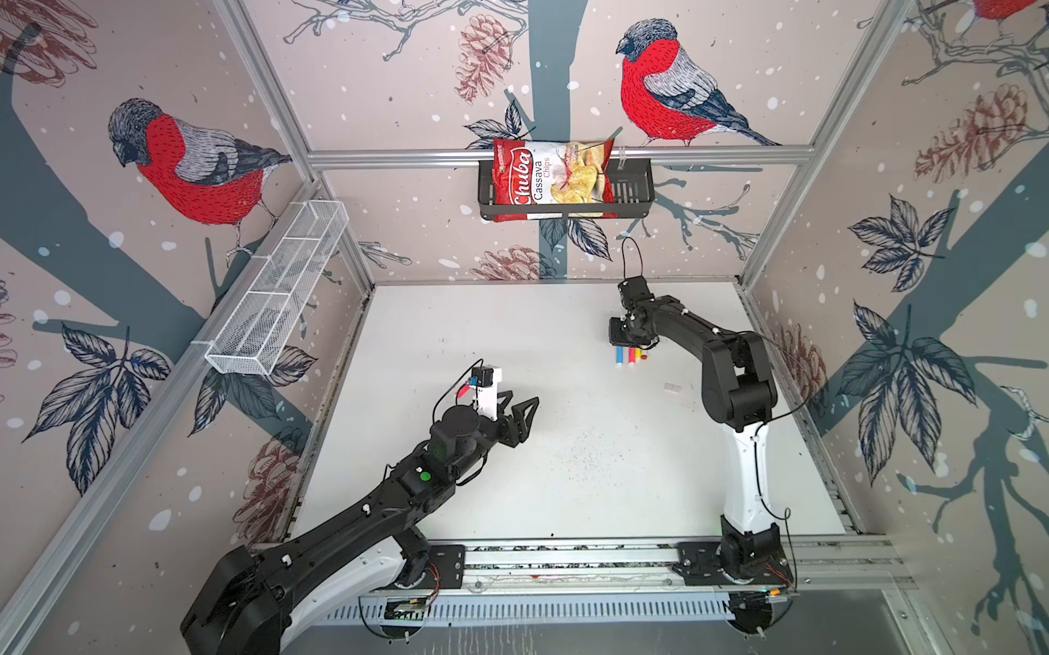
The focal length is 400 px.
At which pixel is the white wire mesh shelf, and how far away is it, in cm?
(291, 262), 84.8 cm
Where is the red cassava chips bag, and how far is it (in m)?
(536, 181), 0.896 m
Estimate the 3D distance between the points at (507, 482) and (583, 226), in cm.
70.9
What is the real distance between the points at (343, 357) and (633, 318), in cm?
81.3
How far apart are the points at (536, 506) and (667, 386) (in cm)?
42.6
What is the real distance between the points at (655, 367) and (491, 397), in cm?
52.8
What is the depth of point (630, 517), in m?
0.808
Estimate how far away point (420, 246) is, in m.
1.175
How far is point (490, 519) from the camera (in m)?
0.821
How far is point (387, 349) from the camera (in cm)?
108.2
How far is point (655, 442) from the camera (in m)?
0.922
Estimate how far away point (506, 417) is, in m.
0.674
